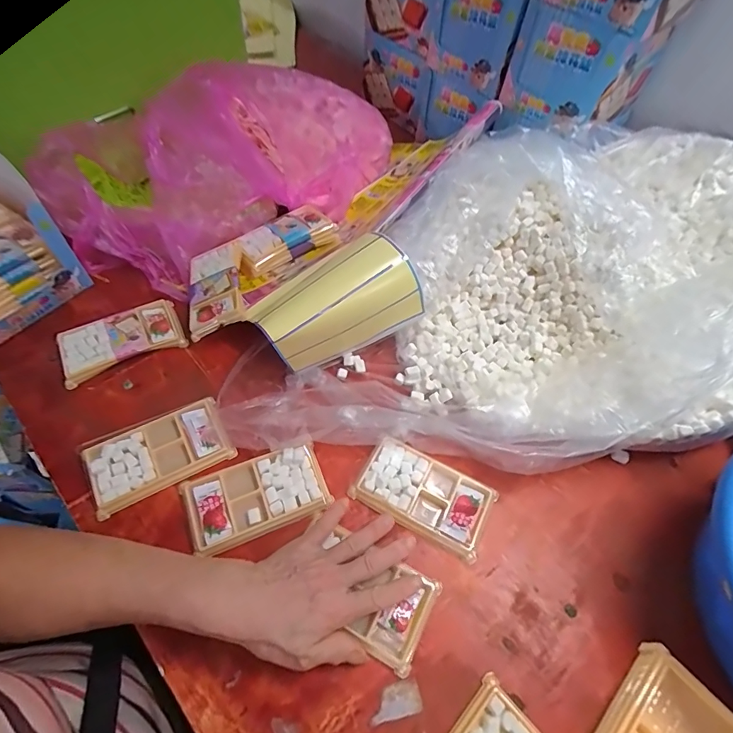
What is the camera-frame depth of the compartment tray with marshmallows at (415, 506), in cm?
43.7
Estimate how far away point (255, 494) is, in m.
0.419
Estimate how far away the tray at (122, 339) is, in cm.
51.7
